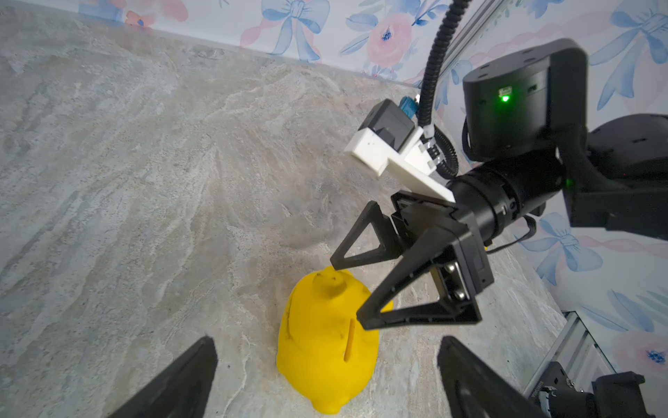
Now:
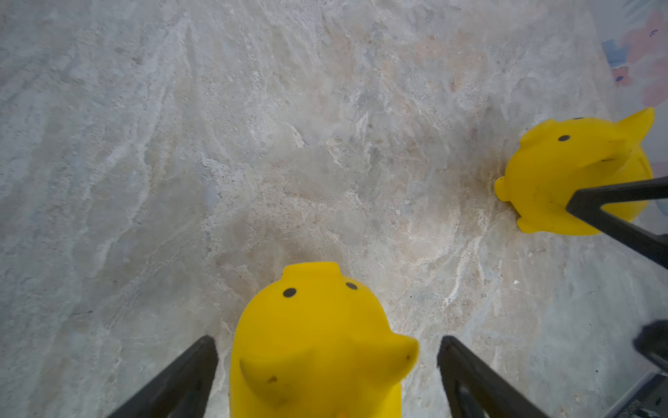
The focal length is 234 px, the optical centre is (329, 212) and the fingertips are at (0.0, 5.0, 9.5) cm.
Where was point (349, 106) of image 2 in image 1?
[315, 191]
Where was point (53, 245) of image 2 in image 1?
[129, 285]
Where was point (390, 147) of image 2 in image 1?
[344, 214]
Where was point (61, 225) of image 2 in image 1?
[135, 272]
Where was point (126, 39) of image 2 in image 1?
[179, 158]
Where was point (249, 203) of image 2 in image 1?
[258, 253]
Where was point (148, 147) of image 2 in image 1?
[192, 220]
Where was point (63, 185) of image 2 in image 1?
[137, 246]
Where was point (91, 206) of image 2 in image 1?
[155, 259]
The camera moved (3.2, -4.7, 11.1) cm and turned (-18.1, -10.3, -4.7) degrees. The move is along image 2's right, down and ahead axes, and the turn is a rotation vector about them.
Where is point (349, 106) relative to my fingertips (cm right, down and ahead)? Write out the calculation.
Same point in image 1: (315, 191)
Lens distortion: small, but non-square pixels can throw off triangulation
Depth ~ 24.0 cm
Right of the camera ~ 2.1 cm
Down from the camera ~ -10.3 cm
Offset = (right, down, depth) - fingertips = (2.1, -10.3, 24.0) - (0.0, 5.0, 9.5) = (2.1, -15.3, 14.5) cm
Between the fingers? no
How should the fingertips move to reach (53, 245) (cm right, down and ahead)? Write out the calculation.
Same point in image 1: (129, 285)
Lens distortion: small
With the camera's turn undone = (129, 285) rotated by (18.1, 10.3, 4.7) degrees = (196, 192)
Parallax in x = 196 - 53 = 143 px
Pixels from centre = 196 - 329 = -133 px
Depth = (focal length * move right - pixels from centre * move ahead) / parallax = (234 * 3.2 - (-133) * 11.1) / 143 = (748.8 - (-1476.3)) / 143 = 2225.1 / 143 = 15.6 cm
Right of the camera ~ -18.5 cm
Down from the camera ~ 2.0 cm
Offset = (right, down, depth) - fingertips = (-18.5, 2.0, 15.6) - (0.0, 5.0, 9.5) = (-18.5, -3.0, 6.1) cm
Between the fingers? no
